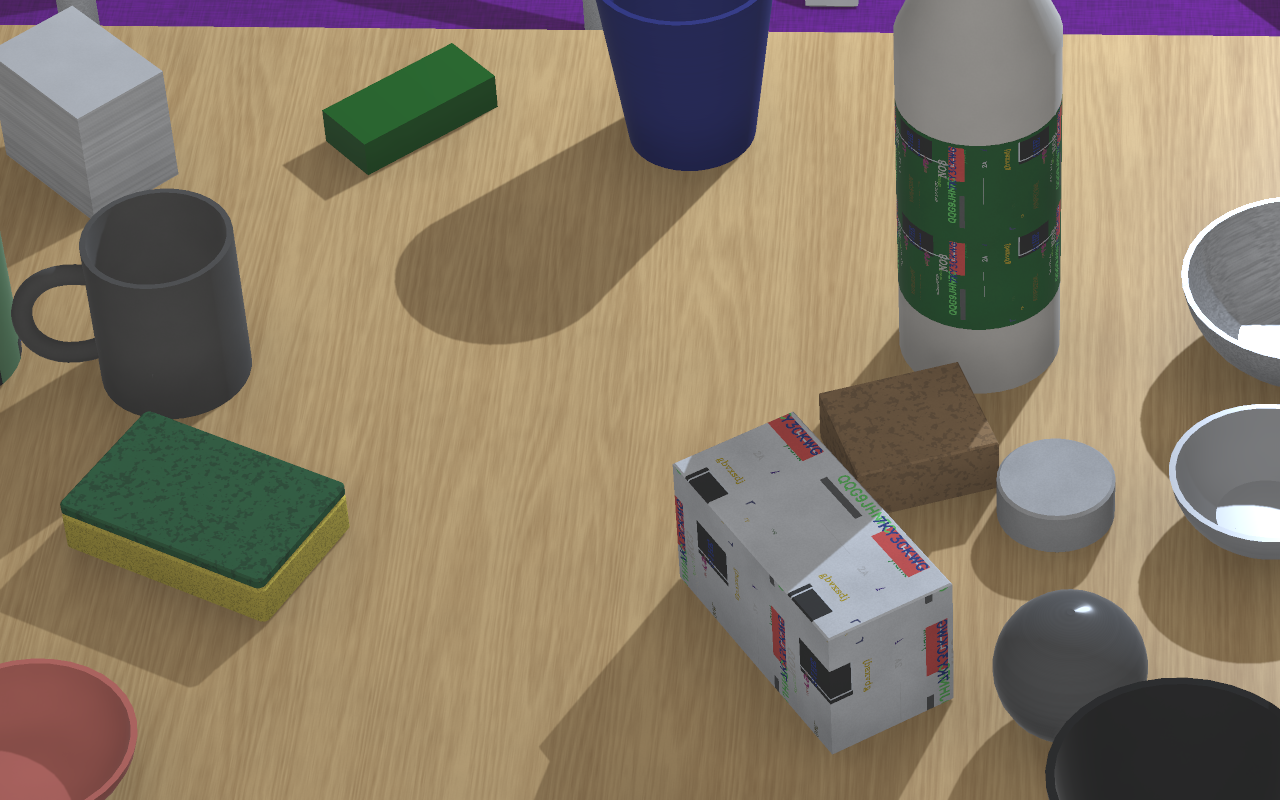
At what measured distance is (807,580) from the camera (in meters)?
2.015

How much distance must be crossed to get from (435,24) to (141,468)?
1.398 meters

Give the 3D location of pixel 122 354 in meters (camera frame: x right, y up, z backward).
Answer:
(-0.242, 0.021, -2.198)

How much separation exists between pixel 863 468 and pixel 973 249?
113 mm

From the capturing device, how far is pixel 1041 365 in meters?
2.207

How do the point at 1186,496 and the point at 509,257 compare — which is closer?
the point at 1186,496

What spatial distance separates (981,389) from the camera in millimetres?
2201

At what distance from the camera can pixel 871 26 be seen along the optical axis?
3.484 m

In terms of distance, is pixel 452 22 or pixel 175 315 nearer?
pixel 175 315

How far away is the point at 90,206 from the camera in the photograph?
2324 millimetres

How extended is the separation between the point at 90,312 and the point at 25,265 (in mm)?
110

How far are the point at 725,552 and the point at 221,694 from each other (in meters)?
0.233

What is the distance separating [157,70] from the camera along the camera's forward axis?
230.9 cm

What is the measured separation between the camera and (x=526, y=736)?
205.5 cm

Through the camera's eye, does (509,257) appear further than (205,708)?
Yes

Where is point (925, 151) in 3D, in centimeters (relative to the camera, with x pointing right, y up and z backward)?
(12.9, 11.2, -211.6)

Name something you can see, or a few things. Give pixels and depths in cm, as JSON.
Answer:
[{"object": "box", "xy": [814, 582], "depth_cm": 201.4}]

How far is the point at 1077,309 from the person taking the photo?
7.357 ft
